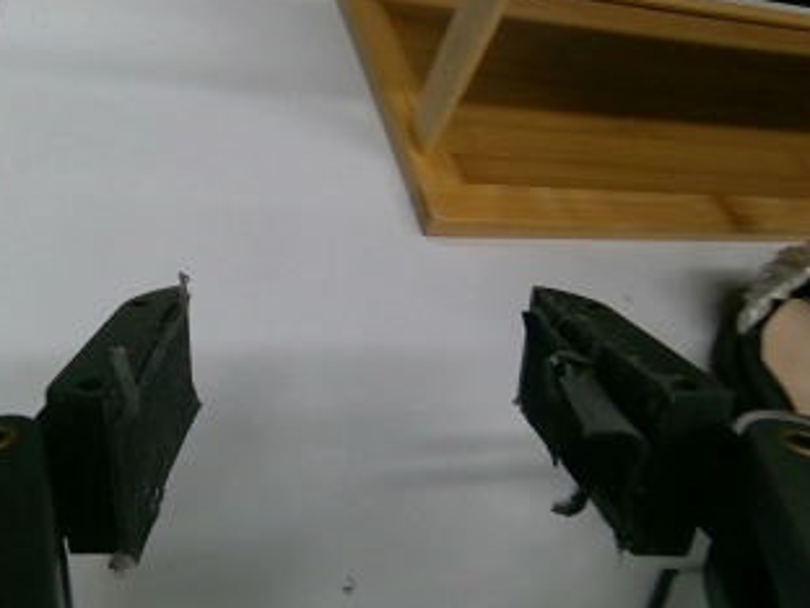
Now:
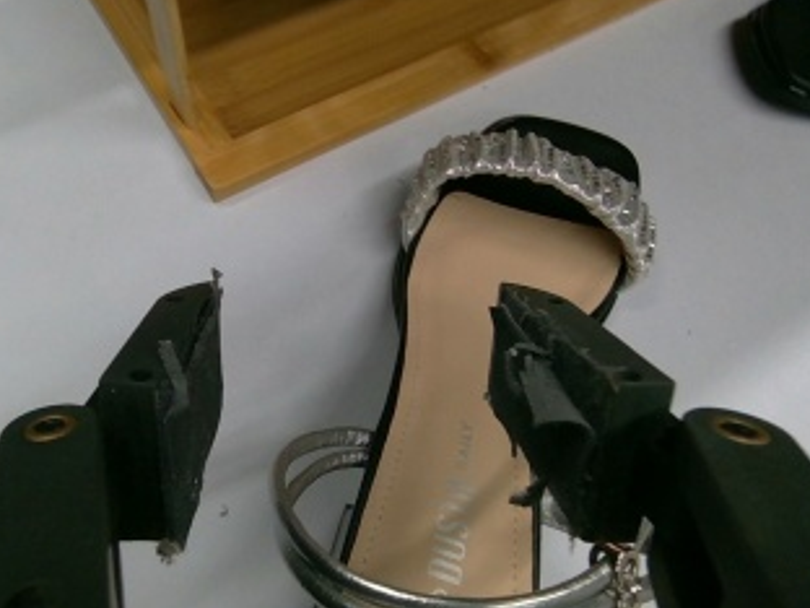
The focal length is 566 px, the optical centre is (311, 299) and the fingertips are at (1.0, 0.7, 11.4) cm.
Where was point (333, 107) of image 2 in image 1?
[574, 198]
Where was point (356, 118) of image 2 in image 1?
[597, 217]
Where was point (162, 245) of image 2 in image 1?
[354, 252]
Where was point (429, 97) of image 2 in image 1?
[674, 230]
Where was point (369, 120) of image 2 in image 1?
[608, 227]
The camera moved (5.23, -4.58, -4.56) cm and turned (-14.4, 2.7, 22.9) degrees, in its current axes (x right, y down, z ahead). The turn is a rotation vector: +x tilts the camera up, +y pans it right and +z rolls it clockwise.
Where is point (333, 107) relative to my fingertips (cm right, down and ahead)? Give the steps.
Same point in image 1: (574, 198)
Lens distortion: small
With the camera's turn undone = (574, 198) rotated by (14.4, -2.7, -22.9) degrees = (474, -53)
Disparity in y = -53 − 107 = -160 px
Pixels from centre = -53 − 299 = -352 px
Depth = (focal length × move down − pixels from centre × move ahead) ÷ disparity = (566 × (-4.58) − (-352) × (-4.56)) ÷ (-160) = (-2592.28 − 1605.12) ÷ (-160) = -4197.4 ÷ (-160) = 26.2 cm
Right of the camera = (x − centre x) × depth ÷ focal length = (333 − 311) × 26.2 ÷ 566 = 1.0 cm
Down from the camera = (y − centre y) × depth ÷ focal length = (107 − 299) × 26.2 ÷ 566 = -8.9 cm
From the fingertips = (right, down, depth) − fingertips = (1.0, -8.9, 26.2) − (1.0, 0.7, 11.4) = (0.0, -9.6, 14.8) cm
Would closing now pinch that exact spot? no
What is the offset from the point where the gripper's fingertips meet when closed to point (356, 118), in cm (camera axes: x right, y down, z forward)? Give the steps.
Same point in image 1: (597, 217)
Lens distortion: small
With the camera's turn undone = (597, 217) rotated by (14.4, -2.7, -22.9) degrees = (503, -41)
Disparity in y = -41 − 118 = -159 px
Pixels from centre = -41 − 299 = -340 px
Depth = (focal length × move down − pixels from centre × move ahead) ÷ disparity = (566 × (-4.58) − (-340) × (-4.56)) ÷ (-159) = (-2592.28 − 1550.4) ÷ (-159) = -4142.68 ÷ (-159) = 26.1 cm
Right of the camera = (x − centre x) × depth ÷ focal length = (356 − 311) × 26.1 ÷ 566 = 2.1 cm
Down from the camera = (y − centre y) × depth ÷ focal length = (118 − 299) × 26.1 ÷ 566 = -8.3 cm
From the fingertips = (right, down, depth) − fingertips = (2.1, -8.3, 26.1) − (1.0, 0.7, 11.4) = (1.1, -9.0, 14.7) cm
Would closing now pinch that exact spot? no
